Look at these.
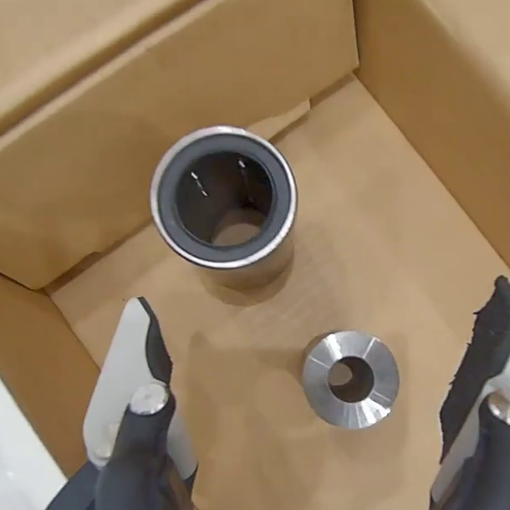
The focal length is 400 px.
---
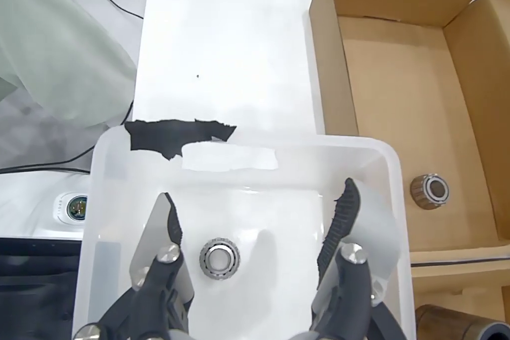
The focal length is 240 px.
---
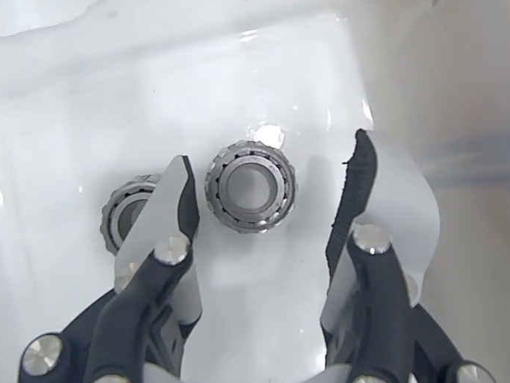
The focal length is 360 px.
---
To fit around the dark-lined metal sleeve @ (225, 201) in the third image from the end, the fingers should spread 5.1 centimeters.
